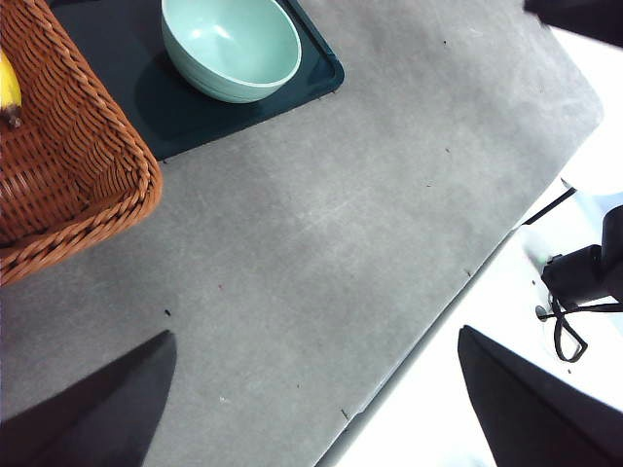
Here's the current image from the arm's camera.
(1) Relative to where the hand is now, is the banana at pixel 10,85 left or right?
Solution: left
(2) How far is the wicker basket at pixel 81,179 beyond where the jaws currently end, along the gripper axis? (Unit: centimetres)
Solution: 19.2 centimetres
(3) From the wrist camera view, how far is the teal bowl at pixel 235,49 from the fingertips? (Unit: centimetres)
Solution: 38.3 centimetres
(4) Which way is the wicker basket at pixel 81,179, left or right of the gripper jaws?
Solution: left
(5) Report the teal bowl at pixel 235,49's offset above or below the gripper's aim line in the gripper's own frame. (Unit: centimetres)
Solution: up: 8.9 centimetres
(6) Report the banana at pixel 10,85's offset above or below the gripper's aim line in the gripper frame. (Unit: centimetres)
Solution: up: 6.2 centimetres
